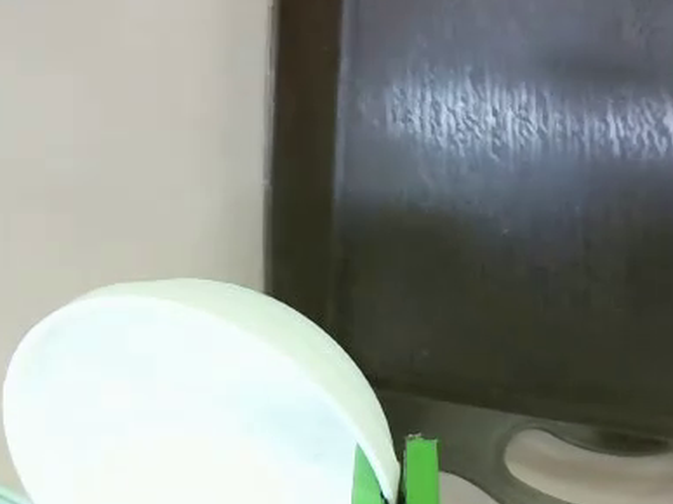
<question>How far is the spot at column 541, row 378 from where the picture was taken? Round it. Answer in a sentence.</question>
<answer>The spot at column 541, row 378 has a depth from the camera of 0.24 metres.</answer>
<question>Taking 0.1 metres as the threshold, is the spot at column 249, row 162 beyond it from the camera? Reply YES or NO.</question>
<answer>YES</answer>
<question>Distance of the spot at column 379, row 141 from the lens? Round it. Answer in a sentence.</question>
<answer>The spot at column 379, row 141 lies at roughly 0.24 metres from the camera.</answer>
